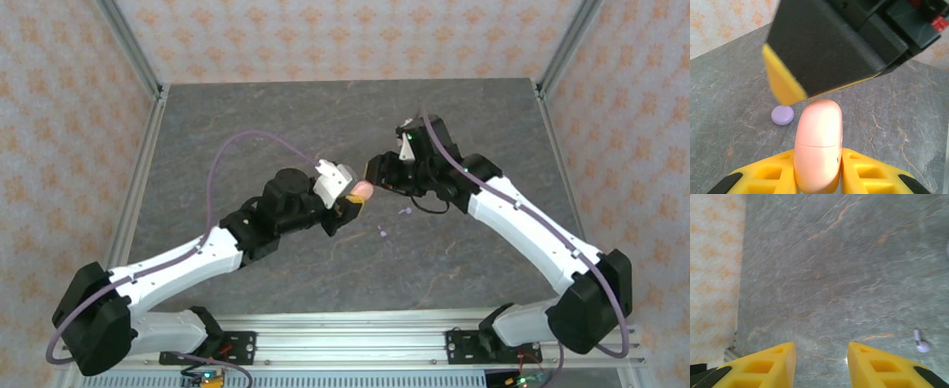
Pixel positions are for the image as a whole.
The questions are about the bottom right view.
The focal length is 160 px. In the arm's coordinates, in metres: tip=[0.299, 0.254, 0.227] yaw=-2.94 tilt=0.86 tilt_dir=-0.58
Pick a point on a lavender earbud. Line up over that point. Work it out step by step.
Lavender earbud: pixel (921, 342)
Going straight down, the gripper lands at: (904, 321)
Error right in the image ≈ 0.023 m
Error up in the image ≈ -0.028 m
Image right, in the arm's axes = (cos(yaw), sin(yaw)) = (cos(-2.94), sin(-2.94)) = (-0.980, -0.200)
Image up, in the arm's axes = (-sin(yaw), cos(yaw)) = (0.200, -0.980)
Move = error right × image right + error up × image up = 0.023 × (-0.980, -0.200) + (-0.028) × (0.200, -0.980) = (-0.028, 0.023) m
New position = tip + move = (0.299, 0.254) + (-0.028, 0.023) = (0.271, 0.277) m
Distance to move = √((-0.028)² + 0.023²) = 0.036 m
Lined up to begin with (within 0.02 m)? 0.036 ≥ 0.02, so no
